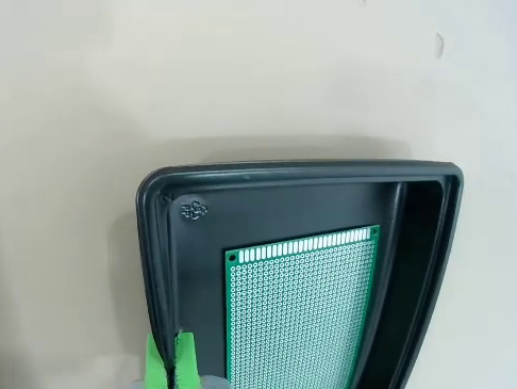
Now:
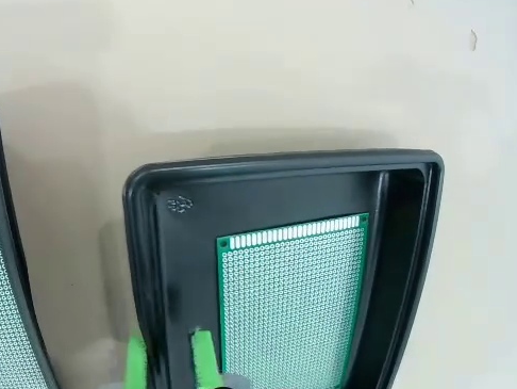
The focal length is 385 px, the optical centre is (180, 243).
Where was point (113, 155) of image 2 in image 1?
[0, 180]
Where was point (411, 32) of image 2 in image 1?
[361, 34]
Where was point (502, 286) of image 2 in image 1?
[467, 313]
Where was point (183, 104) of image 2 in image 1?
[75, 124]
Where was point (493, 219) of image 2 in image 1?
[456, 243]
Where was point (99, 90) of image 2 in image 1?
out of view
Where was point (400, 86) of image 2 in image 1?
[344, 97]
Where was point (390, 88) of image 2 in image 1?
[332, 100]
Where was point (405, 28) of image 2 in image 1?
[354, 29]
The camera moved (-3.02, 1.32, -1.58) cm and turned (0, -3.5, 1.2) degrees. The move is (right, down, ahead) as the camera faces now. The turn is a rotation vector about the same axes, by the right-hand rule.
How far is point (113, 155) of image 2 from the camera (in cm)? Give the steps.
Same point in image 1: (0, 180)
Lens distortion: too large to triangulate
Estimated depth ≈ 14.5 cm
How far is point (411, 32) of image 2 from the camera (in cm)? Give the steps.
Same point in image 1: (361, 34)
Lens distortion: too large to triangulate
Estimated depth ≈ 14.3 cm
